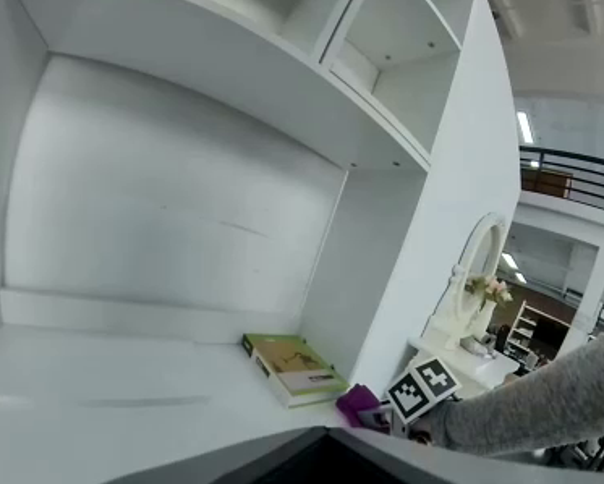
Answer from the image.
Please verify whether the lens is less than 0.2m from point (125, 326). no
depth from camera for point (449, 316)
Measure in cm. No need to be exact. 114cm.
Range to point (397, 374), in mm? Depth: 1109mm.
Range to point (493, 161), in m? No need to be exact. The depth is 1.16m.
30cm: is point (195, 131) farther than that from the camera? yes
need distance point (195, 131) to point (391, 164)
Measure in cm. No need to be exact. About 39cm apart.
